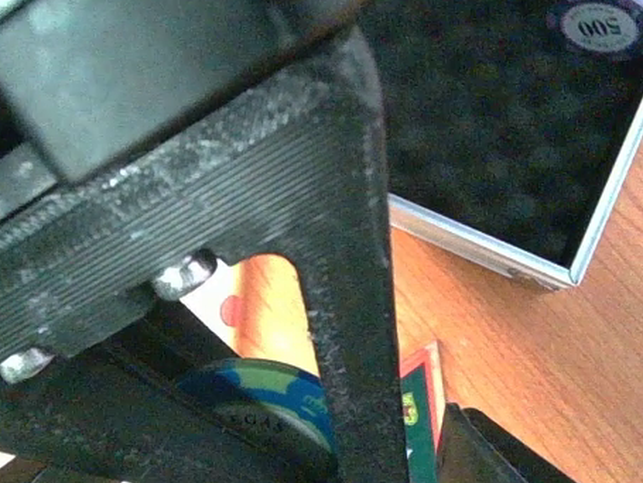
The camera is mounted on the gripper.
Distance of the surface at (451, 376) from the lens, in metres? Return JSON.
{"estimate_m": 0.228}
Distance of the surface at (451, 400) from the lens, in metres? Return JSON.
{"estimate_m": 0.226}
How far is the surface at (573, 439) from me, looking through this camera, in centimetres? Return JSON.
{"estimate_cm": 22.2}
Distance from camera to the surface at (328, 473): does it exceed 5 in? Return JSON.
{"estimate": false}
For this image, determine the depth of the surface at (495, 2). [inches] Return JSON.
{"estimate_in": 9.5}
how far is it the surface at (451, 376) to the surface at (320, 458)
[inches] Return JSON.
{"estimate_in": 5.9}
